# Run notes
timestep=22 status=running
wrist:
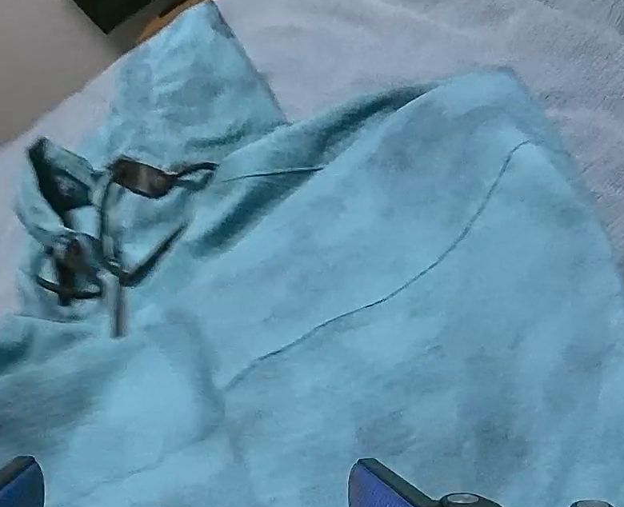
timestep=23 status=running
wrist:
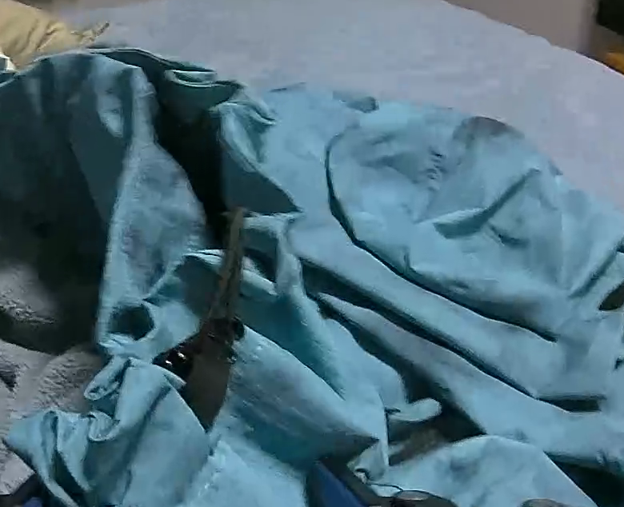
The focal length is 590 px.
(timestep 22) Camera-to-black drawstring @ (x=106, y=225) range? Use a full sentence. The camera is separated from the black drawstring @ (x=106, y=225) by 0.449 meters.
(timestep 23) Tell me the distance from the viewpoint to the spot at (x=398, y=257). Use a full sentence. The distance between the lens and the spot at (x=398, y=257) is 0.528 meters.
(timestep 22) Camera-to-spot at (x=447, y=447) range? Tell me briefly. The depth of the spot at (x=447, y=447) is 0.194 meters.
